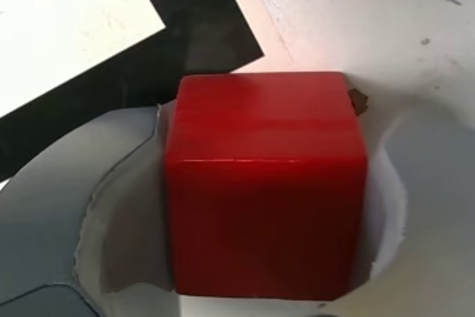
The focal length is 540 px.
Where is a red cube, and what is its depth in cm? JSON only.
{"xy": [266, 148], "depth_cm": 10.5}
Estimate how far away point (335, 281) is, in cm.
11.3
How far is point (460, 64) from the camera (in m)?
0.128
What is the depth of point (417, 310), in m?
0.062
